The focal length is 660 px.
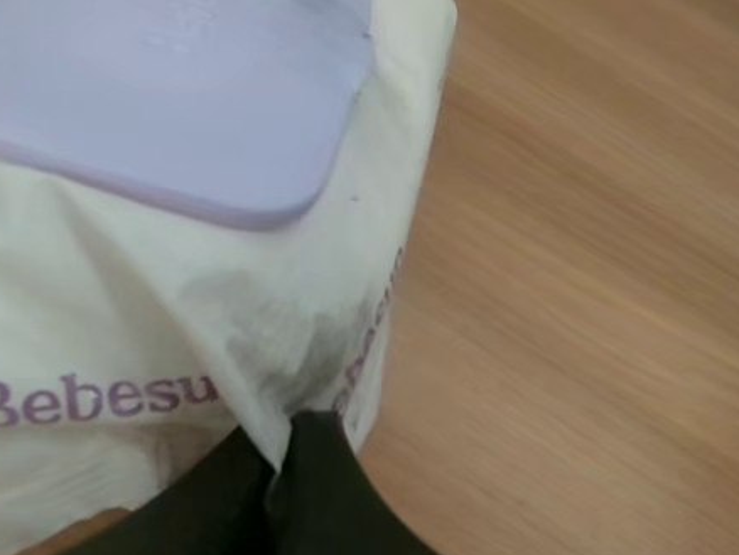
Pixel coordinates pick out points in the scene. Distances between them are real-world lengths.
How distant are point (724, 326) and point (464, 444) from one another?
0.138 meters

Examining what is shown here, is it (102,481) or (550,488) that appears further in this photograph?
(550,488)

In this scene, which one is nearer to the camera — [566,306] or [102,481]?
[102,481]

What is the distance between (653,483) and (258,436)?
0.154 meters

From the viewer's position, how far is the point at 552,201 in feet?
0.883

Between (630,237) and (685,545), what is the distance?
12.3cm

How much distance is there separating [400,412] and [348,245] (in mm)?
65

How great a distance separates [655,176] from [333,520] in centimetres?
27.3

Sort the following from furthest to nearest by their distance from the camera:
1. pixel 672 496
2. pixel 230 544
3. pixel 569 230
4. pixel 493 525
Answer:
pixel 569 230, pixel 672 496, pixel 493 525, pixel 230 544

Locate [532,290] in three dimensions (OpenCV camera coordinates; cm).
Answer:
(5.9, 0.5, 23.9)

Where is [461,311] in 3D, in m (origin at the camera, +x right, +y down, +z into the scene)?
(0.031, 0.011, 0.223)

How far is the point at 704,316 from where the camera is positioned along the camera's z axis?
0.265 metres

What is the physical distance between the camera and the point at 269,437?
0.116m

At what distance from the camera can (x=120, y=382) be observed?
0.134m

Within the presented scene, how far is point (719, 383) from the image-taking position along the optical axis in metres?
0.248

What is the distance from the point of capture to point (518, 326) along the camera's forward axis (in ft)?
0.750

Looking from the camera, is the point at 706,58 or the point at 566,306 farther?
the point at 706,58

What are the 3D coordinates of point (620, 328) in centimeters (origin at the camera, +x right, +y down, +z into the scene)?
(9.3, 1.9, 24.5)

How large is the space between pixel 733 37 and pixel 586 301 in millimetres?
279

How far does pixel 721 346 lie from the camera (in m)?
0.260

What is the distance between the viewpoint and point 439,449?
194 mm

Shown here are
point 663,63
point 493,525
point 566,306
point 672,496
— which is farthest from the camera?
point 663,63

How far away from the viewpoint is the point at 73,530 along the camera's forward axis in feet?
0.447
